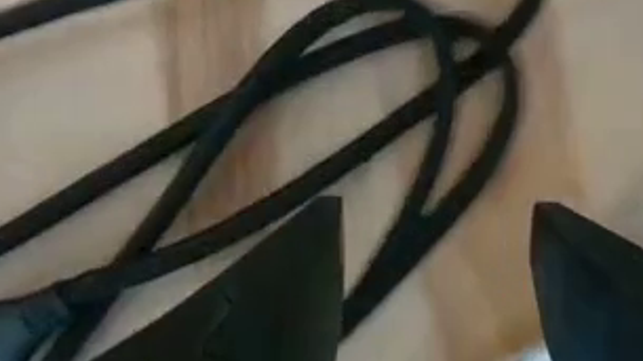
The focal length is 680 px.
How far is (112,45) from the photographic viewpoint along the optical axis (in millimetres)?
142

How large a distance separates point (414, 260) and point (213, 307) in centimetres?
8.0

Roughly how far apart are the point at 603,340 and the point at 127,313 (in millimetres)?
100

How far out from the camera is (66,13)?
0.140 meters

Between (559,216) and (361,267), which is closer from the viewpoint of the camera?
(559,216)

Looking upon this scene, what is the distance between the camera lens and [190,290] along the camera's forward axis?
0.148 meters

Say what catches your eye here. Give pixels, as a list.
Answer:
- thin black USB cable [138,115]

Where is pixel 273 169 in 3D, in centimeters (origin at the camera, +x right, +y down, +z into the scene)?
(-1.0, -0.3, 14.6)

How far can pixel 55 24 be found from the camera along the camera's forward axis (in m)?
0.141

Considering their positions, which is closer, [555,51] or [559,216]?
[559,216]

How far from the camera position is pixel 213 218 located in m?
0.147

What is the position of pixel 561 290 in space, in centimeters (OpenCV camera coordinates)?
(3.2, 1.5, 9.1)

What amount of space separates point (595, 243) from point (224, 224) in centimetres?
7.9

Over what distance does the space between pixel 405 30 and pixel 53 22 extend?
0.238 feet

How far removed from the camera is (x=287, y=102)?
145 mm

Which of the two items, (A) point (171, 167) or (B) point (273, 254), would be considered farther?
(A) point (171, 167)

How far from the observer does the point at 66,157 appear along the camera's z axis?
0.144 meters

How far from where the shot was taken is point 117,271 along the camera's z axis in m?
0.142
